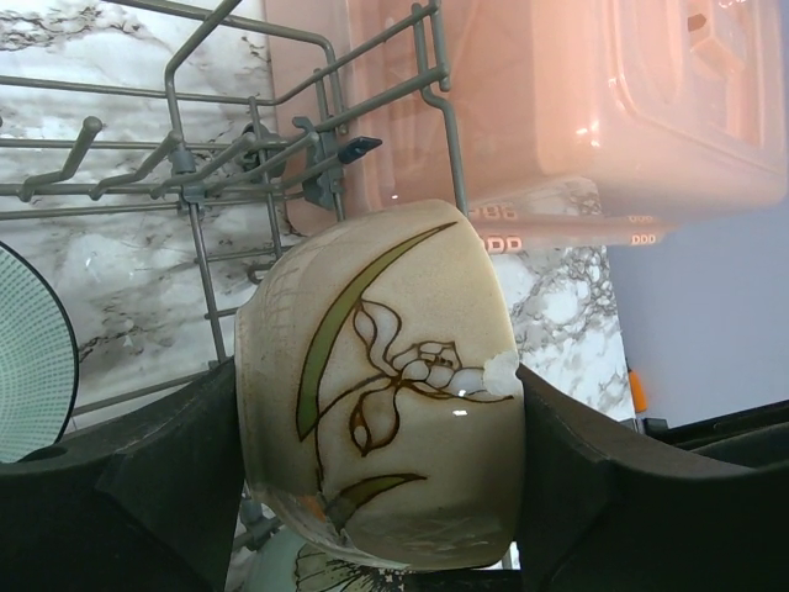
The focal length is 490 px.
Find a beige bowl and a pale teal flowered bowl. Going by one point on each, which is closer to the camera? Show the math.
Beige bowl: pixel (382, 391), depth ≈ 10.7 cm
Pale teal flowered bowl: pixel (40, 366), depth ≈ 17.8 cm
Comparison: 10.7 < 17.8
Answer: beige bowl
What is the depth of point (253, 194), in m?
0.308
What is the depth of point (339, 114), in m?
0.234
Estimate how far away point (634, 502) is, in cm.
6.3
